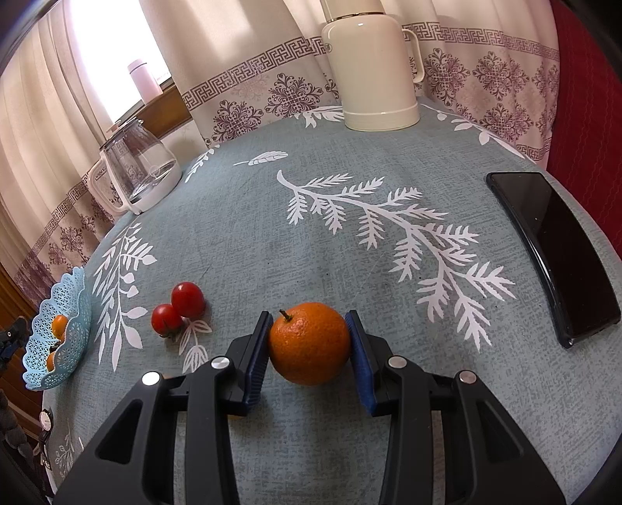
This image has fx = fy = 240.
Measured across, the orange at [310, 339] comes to 0.04 m.
